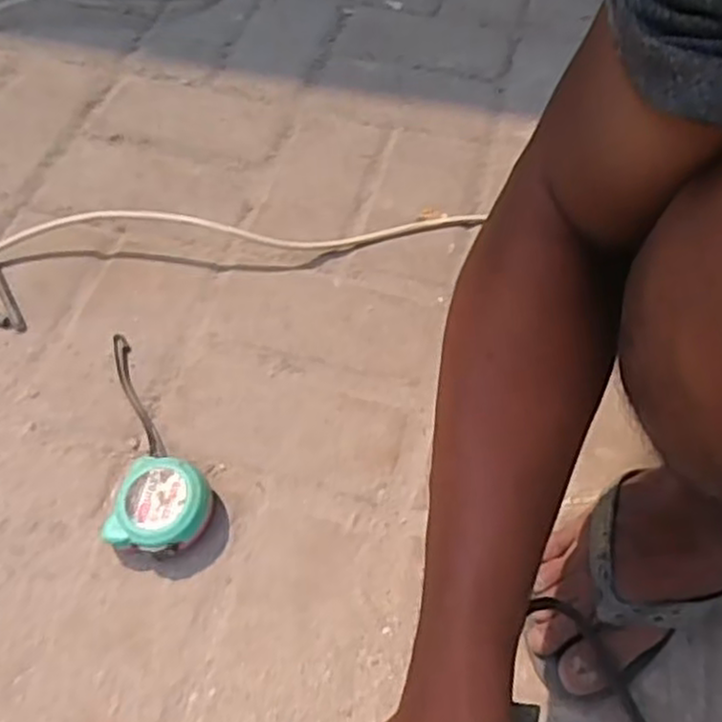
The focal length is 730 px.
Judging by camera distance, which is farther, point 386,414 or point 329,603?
point 386,414

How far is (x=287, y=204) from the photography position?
0.70 meters

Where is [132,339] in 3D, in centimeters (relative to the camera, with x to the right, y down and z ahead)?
(-19.4, -2.0, 62.9)

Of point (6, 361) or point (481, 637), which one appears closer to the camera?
point (481, 637)

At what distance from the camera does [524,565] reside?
1.013 ft

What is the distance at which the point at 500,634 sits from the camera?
0.30 m

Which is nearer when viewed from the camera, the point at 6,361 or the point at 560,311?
the point at 560,311

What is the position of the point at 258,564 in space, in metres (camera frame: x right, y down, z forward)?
(-0.072, 0.144, 0.529)

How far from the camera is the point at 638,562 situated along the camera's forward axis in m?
0.47

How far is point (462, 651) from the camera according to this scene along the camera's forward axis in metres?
0.30

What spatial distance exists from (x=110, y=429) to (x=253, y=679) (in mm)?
224

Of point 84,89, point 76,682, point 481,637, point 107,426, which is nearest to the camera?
point 481,637

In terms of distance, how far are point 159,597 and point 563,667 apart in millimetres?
277

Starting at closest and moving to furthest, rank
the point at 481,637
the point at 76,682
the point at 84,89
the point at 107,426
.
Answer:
the point at 481,637, the point at 76,682, the point at 107,426, the point at 84,89

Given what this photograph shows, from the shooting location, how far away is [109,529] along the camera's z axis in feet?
1.69

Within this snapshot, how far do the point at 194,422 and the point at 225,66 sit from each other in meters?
0.46

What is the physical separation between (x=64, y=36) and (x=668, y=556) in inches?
33.76

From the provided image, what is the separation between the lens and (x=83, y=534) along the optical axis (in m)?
0.54

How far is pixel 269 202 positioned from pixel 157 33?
12.44 inches

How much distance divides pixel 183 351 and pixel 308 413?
124mm

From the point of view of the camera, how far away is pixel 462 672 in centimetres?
29.5

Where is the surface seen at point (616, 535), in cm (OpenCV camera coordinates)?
(17.2, 11.6, 49.1)

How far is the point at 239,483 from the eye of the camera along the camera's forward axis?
562mm
